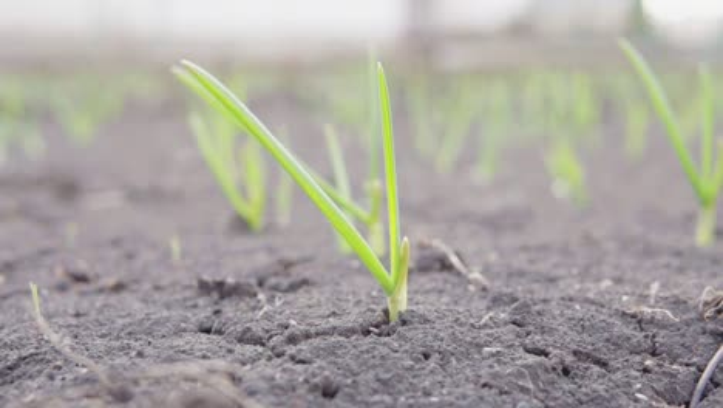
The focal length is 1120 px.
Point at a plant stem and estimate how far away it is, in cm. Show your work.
Position in the image: (706, 224)
Opposite edges: (703, 244), (708, 204)
Size in pixels = sqrt((708 - 703)^2 + (244 - 204)^2) = 40 px
Real size ≈ 2.1 cm
Depth = focal length * real size / size in pixels = 1120 * 2.1 / 40 = 58.8 cm
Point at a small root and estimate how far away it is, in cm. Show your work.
Position in the image: (458, 263)
Opposite edges: (424, 240), (488, 286)
Size in pixels = sqrt((488 - 424)^2 + (286 - 240)^2) = 79 px
Real size ≈ 3.5 cm
Depth = focal length * real size / size in pixels = 1120 * 3.5 / 79 = 49.6 cm
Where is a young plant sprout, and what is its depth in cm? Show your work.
Position in the image: (315, 190)
Opposite edges: (186, 61), (408, 265)
Size in pixels = sqrt((408 - 186)^2 + (265 - 61)^2) = 301 px
Real size ≈ 10.8 cm
Depth = focal length * real size / size in pixels = 1120 * 10.8 / 301 = 40.2 cm
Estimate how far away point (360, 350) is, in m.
0.401
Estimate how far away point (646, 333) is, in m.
0.438
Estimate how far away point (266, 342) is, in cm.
42.1
